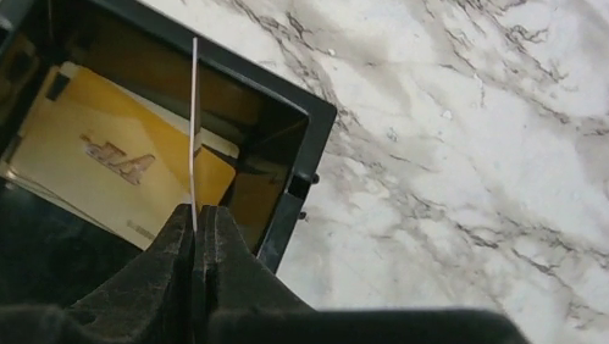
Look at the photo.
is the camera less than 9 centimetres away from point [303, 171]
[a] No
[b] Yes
a
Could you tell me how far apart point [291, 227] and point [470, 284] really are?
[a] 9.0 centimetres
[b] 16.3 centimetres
b
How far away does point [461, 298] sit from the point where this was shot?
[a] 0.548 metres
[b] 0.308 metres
b
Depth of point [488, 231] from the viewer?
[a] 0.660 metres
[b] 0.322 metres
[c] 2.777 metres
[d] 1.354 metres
b
